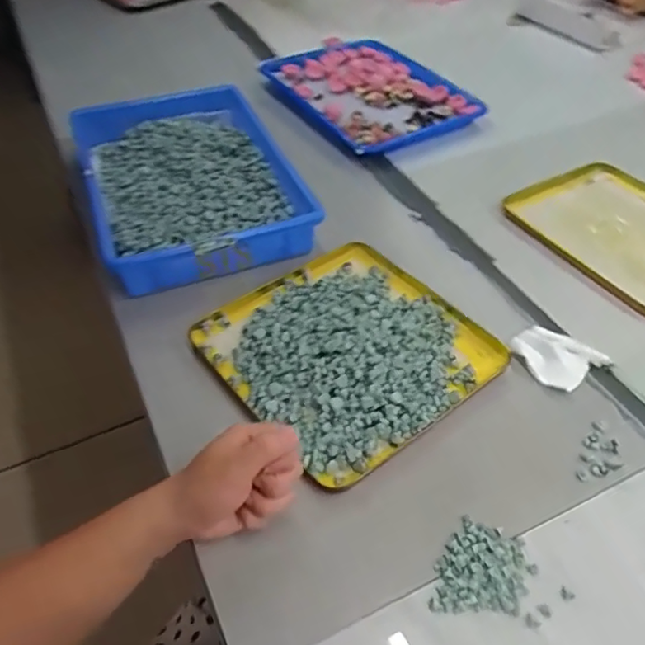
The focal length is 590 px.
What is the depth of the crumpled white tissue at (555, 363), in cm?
58.4
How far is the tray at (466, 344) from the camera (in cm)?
59.2
